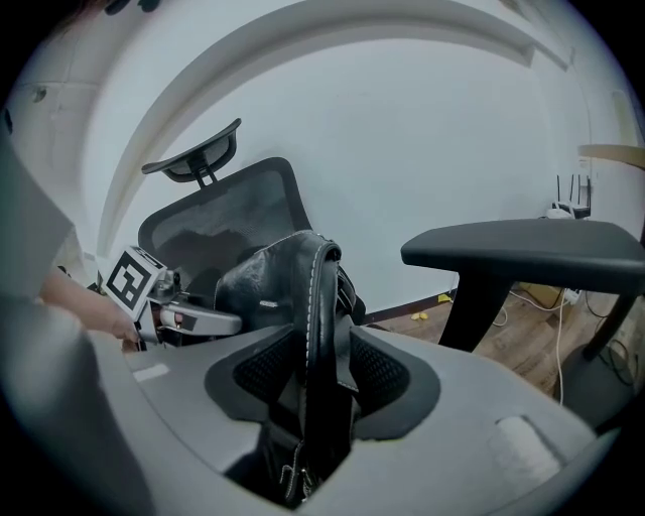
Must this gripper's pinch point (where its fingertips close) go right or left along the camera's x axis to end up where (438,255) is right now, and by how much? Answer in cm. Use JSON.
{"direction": "right", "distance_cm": 11.8}

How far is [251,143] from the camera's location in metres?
0.469

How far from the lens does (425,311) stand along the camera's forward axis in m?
0.686

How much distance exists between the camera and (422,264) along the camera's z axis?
146 millimetres

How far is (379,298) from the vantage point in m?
0.709

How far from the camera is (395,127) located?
0.411 metres

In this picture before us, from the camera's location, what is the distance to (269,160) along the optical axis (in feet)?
1.356

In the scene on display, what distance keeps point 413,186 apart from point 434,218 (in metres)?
0.161

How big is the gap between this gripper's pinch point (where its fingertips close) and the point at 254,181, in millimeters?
448

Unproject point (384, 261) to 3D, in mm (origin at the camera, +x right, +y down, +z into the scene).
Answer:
(259, 26, 626)

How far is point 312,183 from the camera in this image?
52.2 centimetres

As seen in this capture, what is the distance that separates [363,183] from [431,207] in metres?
0.294

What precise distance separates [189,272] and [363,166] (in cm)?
61.9

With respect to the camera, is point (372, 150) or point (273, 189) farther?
point (372, 150)

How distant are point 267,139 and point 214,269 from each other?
1.598 feet

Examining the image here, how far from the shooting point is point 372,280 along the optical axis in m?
0.670

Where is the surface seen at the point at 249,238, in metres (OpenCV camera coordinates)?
(-0.186, -0.043, 0.357)

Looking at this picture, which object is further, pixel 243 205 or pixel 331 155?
pixel 331 155

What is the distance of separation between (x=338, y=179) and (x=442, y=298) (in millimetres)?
789

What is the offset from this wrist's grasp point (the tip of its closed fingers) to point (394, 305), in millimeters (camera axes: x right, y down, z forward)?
(370, 207, 615)

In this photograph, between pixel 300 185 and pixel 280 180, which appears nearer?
pixel 280 180

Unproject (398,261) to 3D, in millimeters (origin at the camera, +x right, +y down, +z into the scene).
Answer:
(324, 26, 622)

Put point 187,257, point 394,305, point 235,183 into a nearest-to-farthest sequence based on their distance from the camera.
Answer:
point 187,257, point 235,183, point 394,305

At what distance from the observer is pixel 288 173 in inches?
16.09

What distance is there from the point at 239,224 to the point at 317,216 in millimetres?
292

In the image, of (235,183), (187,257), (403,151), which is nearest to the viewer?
(187,257)

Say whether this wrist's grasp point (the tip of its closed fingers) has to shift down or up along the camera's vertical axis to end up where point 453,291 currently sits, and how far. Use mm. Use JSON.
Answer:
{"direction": "down", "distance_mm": 144}
